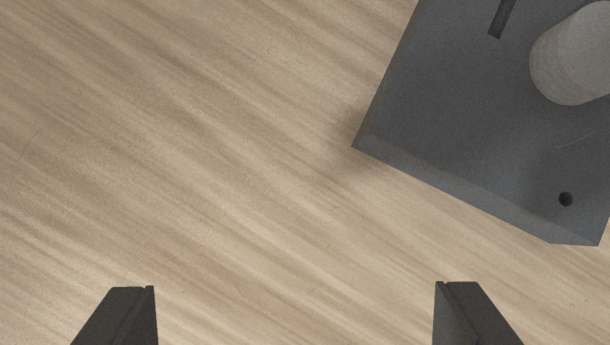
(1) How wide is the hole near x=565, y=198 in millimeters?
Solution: 5 mm.
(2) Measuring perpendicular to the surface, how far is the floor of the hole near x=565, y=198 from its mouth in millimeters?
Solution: 7 mm.
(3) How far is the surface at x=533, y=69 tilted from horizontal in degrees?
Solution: 89 degrees.
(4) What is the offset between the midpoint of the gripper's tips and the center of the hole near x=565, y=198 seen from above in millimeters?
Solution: 106 mm.
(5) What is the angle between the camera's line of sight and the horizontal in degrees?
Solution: 82 degrees.
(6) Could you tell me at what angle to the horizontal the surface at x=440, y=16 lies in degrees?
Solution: 0 degrees.
